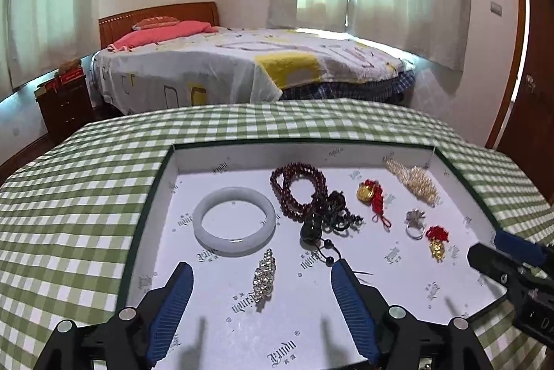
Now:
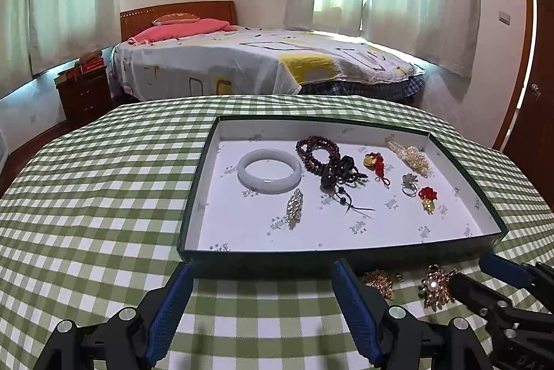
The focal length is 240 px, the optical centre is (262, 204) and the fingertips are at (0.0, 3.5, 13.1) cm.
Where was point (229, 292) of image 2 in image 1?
out of view
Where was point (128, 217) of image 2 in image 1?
[83, 258]
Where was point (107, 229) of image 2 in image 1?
[63, 272]
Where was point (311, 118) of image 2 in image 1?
[291, 140]
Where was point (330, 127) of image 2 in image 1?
[314, 149]
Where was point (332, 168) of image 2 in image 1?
[316, 214]
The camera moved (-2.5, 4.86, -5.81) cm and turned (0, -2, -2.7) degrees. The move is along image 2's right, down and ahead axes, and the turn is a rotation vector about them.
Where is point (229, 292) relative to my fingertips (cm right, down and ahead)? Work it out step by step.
Same point in image 1: out of view, so can't triangulate
Depth ≈ 16.2 cm
Right of the camera ≈ -2.4 cm
Down from the camera ≈ 6.3 cm
Offset = (right, down, depth) − fingertips = (-2.4, 6.3, 16.2) − (0.0, 3.5, 13.1) = (-2.4, 2.8, 3.1) cm
Between the fingers? no
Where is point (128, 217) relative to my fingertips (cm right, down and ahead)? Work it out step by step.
Same point in image 1: (83, 258)
Lens distortion: too large to triangulate
Depth ≈ 21.0 cm
Right of the camera ≈ -13.3 cm
Down from the camera ≈ 1.3 cm
Offset = (right, down, depth) − fingertips = (-13.3, 1.3, 21.0) − (0.0, 3.5, 13.1) = (-13.3, -2.2, 7.9) cm
Between the fingers? no
